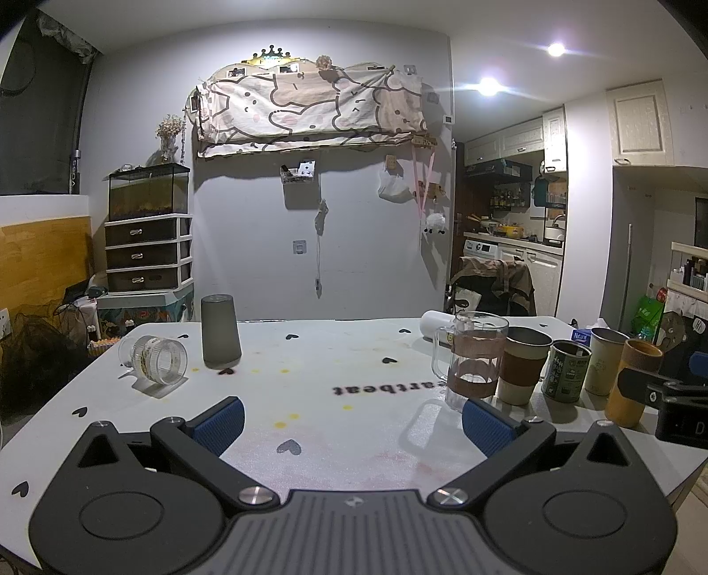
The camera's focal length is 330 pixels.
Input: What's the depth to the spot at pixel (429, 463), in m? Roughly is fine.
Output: 0.34 m
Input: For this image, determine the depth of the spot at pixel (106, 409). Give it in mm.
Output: 380 mm
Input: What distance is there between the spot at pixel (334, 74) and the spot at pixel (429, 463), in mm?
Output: 1433 mm
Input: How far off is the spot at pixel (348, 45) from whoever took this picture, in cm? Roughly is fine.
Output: 108 cm
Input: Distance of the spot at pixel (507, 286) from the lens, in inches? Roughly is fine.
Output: 58 in
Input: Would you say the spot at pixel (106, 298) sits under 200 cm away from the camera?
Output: yes
